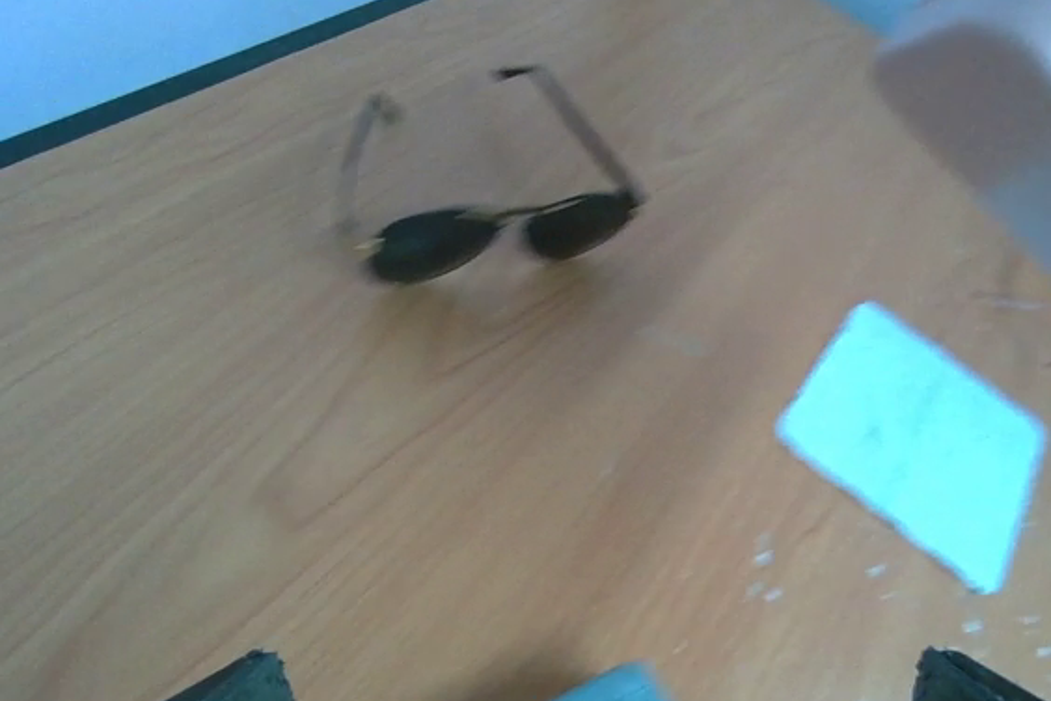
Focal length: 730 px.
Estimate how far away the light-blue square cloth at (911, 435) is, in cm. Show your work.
Physical span ≈ 13.8 cm
Edge pixels: (816, 366), (1024, 517)
Apparent span = √((1024 - 816)² + (517 - 366)²) = 257 px
Distance = focal length × physical span / apparent span = 730 × 13.8 / 257 = 39.2 cm
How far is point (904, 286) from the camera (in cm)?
47.4
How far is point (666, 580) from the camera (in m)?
0.305
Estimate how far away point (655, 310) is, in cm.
38.9
